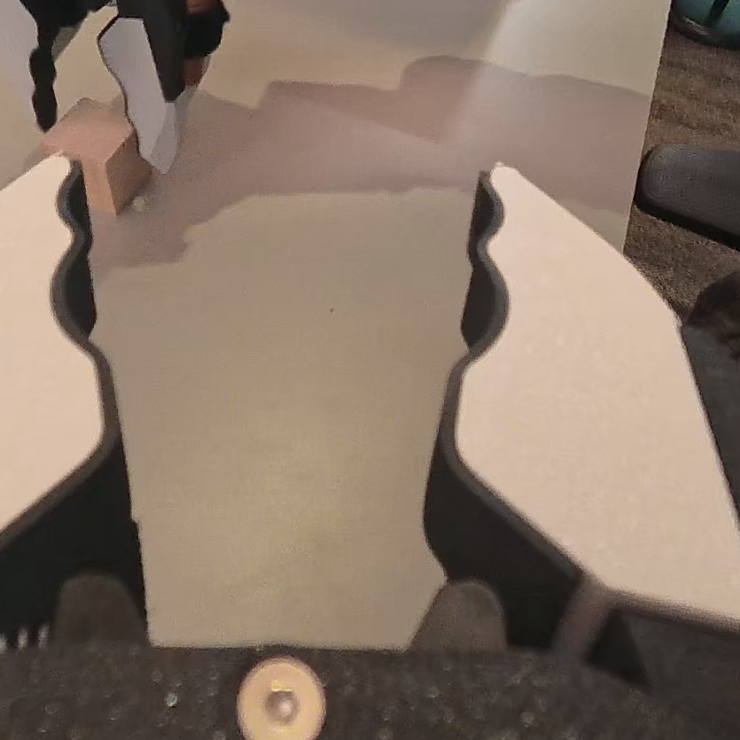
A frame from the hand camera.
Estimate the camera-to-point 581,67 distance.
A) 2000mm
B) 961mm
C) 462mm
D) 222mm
C)
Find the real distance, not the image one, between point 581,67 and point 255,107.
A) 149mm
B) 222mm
B)
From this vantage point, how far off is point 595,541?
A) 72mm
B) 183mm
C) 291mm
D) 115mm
A)
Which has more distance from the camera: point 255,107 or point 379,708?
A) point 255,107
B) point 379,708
A)
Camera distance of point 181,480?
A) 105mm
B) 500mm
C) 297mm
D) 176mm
C)
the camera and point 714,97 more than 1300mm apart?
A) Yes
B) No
A)
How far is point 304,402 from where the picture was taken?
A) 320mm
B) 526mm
A)
